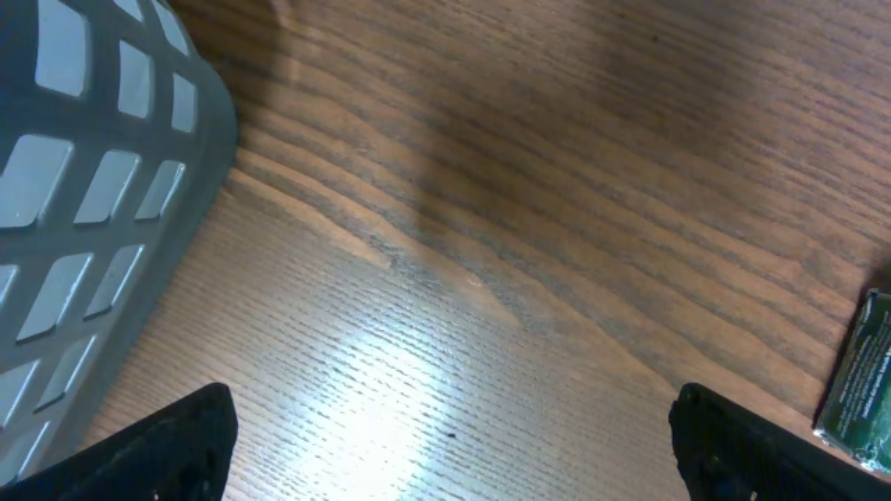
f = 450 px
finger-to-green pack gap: 18 cm
